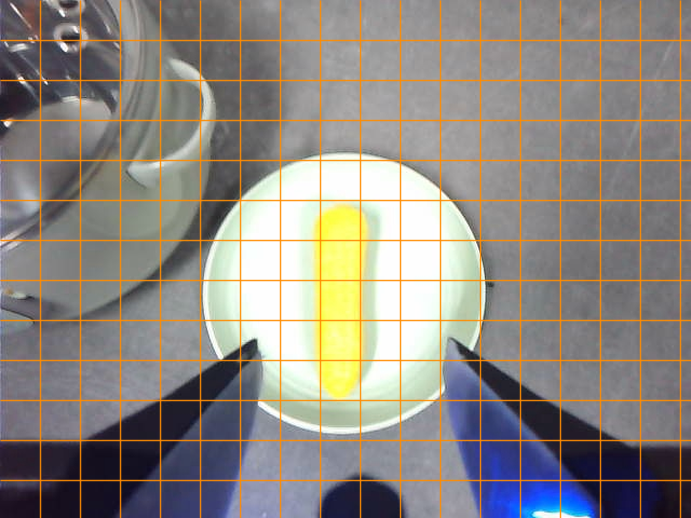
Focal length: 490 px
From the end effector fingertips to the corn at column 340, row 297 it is twenty centimetres.
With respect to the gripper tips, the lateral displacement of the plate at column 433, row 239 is six centimetres to the right.
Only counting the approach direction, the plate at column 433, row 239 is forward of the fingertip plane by twenty-four centimetres.
